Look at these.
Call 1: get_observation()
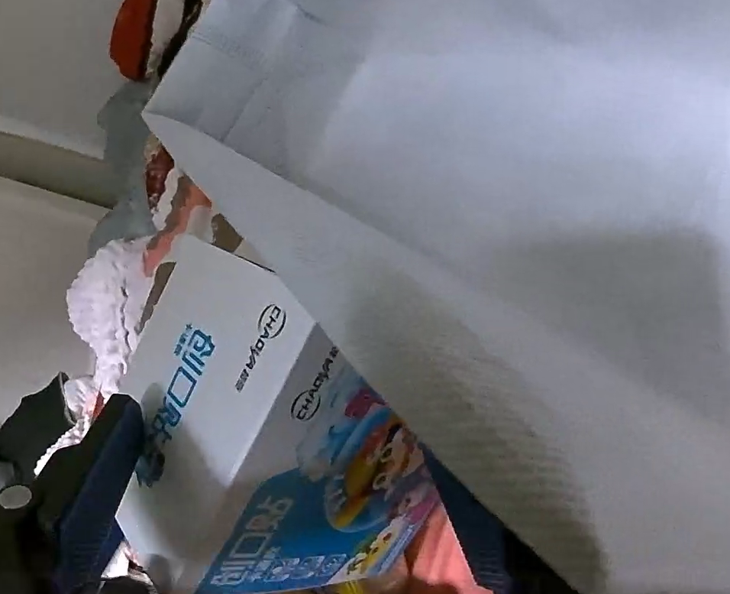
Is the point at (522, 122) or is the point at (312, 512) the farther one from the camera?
The point at (522, 122).
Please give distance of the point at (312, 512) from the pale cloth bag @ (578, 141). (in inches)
~6.0 inches.
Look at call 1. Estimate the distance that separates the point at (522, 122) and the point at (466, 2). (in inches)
~2.1 inches.
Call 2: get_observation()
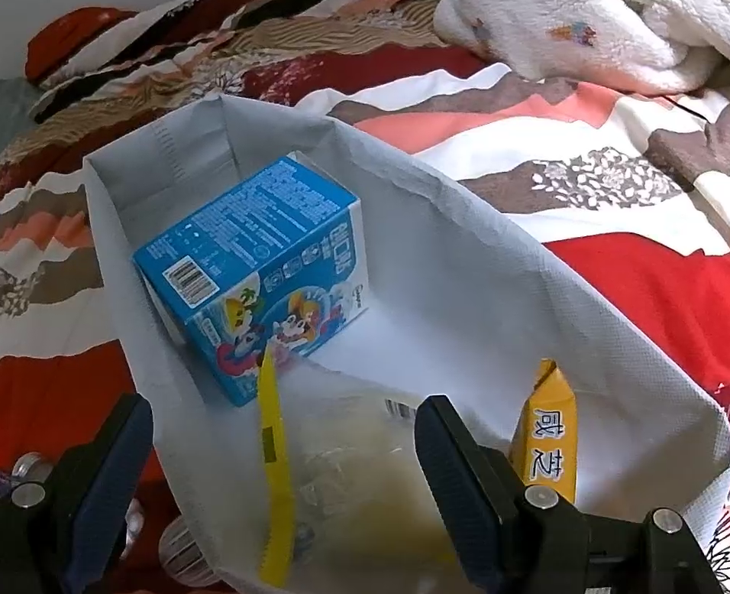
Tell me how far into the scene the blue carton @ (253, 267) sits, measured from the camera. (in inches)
~7.6 inches.
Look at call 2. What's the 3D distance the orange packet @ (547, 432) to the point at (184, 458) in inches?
~4.7 inches.
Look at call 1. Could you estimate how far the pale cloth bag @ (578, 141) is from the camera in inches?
~6.2 inches.
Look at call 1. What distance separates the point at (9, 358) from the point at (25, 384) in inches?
~3.3 inches.
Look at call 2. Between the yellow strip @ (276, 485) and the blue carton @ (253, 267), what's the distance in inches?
~3.5 inches.
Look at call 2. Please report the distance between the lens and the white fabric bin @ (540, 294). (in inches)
~7.1 inches.
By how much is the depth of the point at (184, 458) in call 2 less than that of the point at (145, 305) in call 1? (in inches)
18.5 inches.
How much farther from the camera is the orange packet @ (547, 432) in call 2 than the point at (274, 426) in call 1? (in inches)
2.1 inches.
